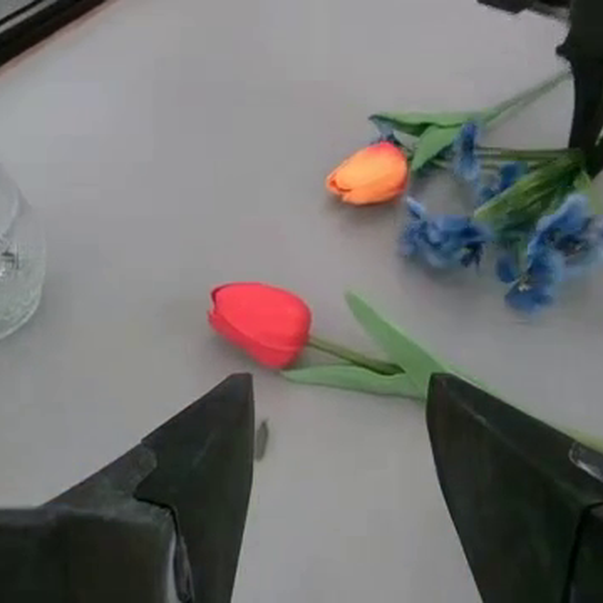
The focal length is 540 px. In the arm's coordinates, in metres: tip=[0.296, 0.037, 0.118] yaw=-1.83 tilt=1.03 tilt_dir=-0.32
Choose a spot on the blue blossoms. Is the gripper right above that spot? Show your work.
Blue blossoms: at (531, 278)
Where the gripper would land: (286, 562)
Error right in the image ≈ 0.124 m
Error up in the image ≈ 0.134 m
Image right, in the arm's axes = (cos(yaw), sin(yaw)) = (cos(-1.83), sin(-1.83)) = (-0.256, -0.967)
Image up, in the arm's axes = (-sin(yaw), cos(yaw)) = (0.967, -0.256)
Move = error right × image right + error up × image up = 0.124 × (-0.256, -0.967) + 0.134 × (0.967, -0.256) = (0.098, -0.154) m
Goal = tip + move = (0.296, 0.037) + (0.098, -0.154) = (0.394, -0.117) m
Distance to move = √(0.098² + (-0.154)²) = 0.183 m
Lined up (within 0.02 m)? 0.183 ≥ 0.02, so no
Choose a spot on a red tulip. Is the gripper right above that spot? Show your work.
Red tulip: at (258, 322)
Where the gripper would land: (286, 562)
Error right in the image ≈ -0.016 m
Error up in the image ≈ 0.091 m
Image right, in the arm's axes = (cos(yaw), sin(yaw)) = (cos(-1.83), sin(-1.83)) = (-0.256, -0.967)
Image up, in the arm's axes = (-sin(yaw), cos(yaw)) = (0.967, -0.256)
Move = error right × image right + error up × image up = -0.016 × (-0.256, -0.967) + 0.091 × (0.967, -0.256) = (0.092, -0.008) m
Goal = tip + move = (0.296, 0.037) + (0.092, -0.008) = (0.388, 0.029) m
Distance to move = √(0.092² + (-0.008)²) = 0.092 m
Lined up (within 0.02 m)? 0.092 ≥ 0.02, so no
